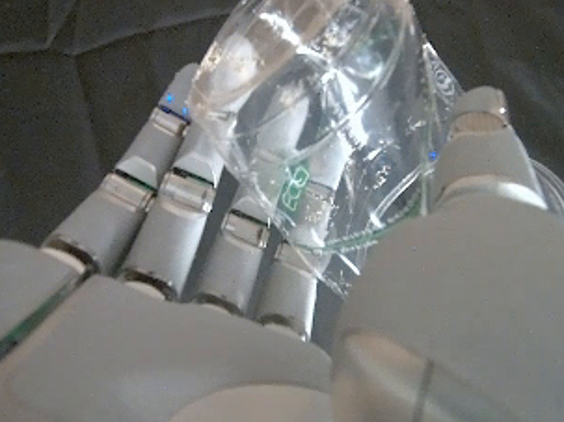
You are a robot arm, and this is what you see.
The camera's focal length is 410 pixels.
closer to camera (the point at (462,34) vs the point at (45,179)): The point at (45,179)
measured distance the point at (60,0) to the point at (64,62): 3.1 inches
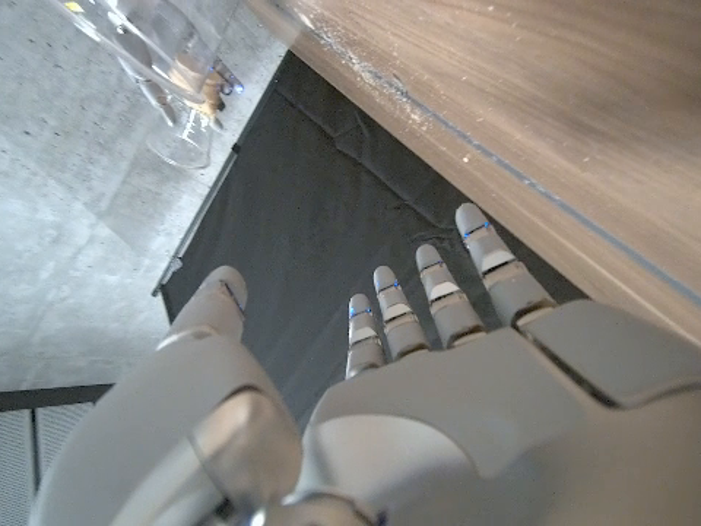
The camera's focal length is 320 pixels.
closer to camera (the point at (590,82) vs the point at (332,338)): The point at (590,82)
measured distance the point at (343,287) to the point at (308,259): 5.2 inches
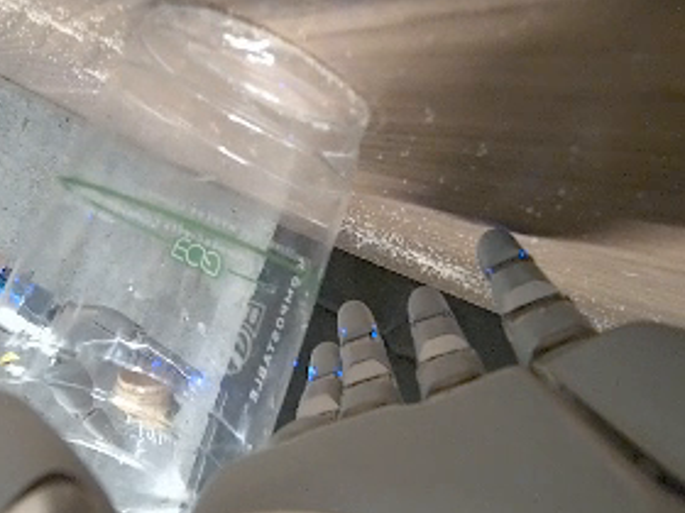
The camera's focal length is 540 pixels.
closer to camera (the point at (409,98) vs the point at (632,30)): The point at (632,30)
measured distance the point at (439,74) to the point at (59,15): 5.9 inches
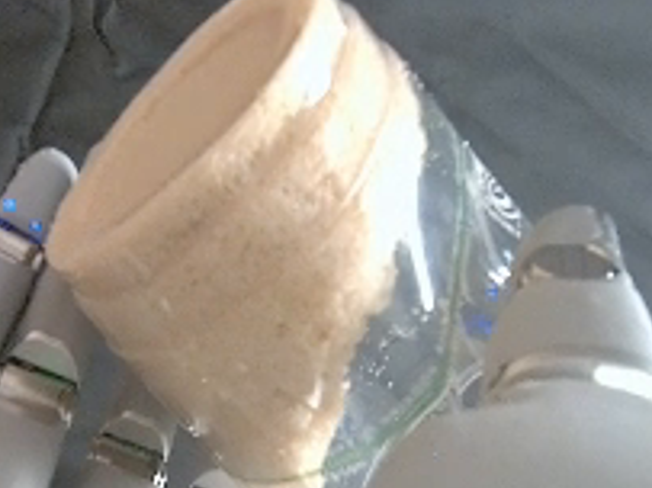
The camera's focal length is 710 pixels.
closer to camera (the point at (1,232) vs the point at (592,27)): The point at (1,232)
measured distance the point at (1,232) to the point at (647,200): 28.8 inches
